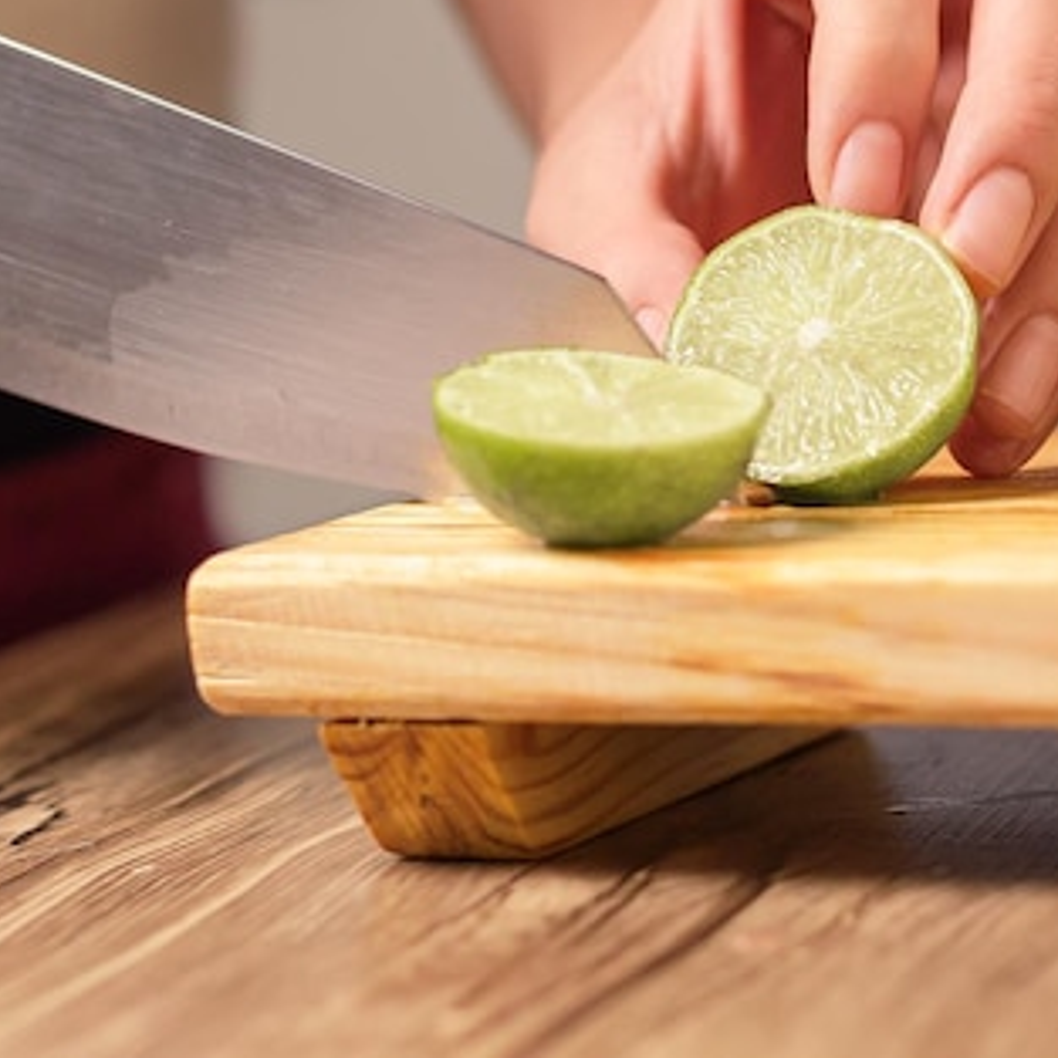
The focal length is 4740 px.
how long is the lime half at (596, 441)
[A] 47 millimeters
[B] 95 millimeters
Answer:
[A] 47 millimeters
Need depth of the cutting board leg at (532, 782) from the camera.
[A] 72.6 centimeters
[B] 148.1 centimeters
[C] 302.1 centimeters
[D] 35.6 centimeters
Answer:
[A] 72.6 centimeters
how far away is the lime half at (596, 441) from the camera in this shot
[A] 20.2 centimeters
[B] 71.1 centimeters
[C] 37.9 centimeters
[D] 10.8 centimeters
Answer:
[B] 71.1 centimeters
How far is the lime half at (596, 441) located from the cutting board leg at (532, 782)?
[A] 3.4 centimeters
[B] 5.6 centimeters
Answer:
[B] 5.6 centimeters
